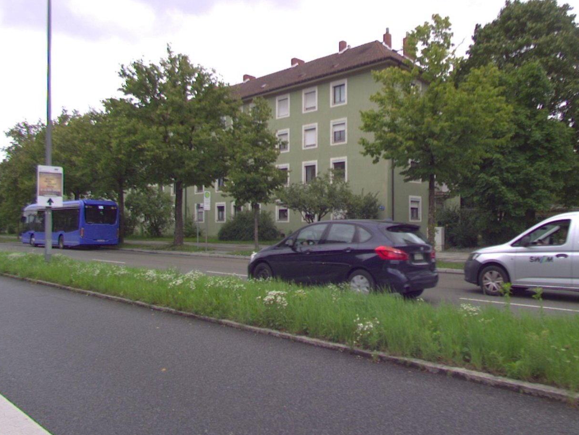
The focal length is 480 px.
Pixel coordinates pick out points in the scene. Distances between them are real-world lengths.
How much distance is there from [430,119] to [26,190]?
3788 cm

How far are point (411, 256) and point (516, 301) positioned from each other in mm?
3064

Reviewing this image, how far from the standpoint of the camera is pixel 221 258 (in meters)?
25.9

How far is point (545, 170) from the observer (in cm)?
2055

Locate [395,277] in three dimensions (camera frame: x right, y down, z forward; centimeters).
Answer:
(179, 98, 785)

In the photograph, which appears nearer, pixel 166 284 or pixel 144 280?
pixel 166 284

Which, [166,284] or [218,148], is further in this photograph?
[218,148]

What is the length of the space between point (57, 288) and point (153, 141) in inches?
662

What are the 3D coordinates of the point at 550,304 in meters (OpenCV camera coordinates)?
(5.00, 1.62, 8.68)

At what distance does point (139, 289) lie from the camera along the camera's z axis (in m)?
8.98

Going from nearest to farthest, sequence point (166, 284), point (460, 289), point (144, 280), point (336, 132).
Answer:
point (460, 289), point (166, 284), point (144, 280), point (336, 132)

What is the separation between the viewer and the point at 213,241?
42615 mm

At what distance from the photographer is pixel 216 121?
1141 inches

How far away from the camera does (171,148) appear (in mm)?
31627

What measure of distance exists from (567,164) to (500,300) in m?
15.5

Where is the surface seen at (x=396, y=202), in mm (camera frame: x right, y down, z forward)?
(7768, -1079, 33717)

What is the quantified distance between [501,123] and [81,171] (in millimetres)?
29783

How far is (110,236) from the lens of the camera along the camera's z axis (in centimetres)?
3383

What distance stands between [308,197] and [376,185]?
224 inches

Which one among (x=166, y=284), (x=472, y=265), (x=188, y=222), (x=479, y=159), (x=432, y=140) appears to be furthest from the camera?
(x=188, y=222)

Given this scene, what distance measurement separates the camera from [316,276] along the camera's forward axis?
9.05 meters

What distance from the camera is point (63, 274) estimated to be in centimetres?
1168

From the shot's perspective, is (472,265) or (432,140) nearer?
(472,265)
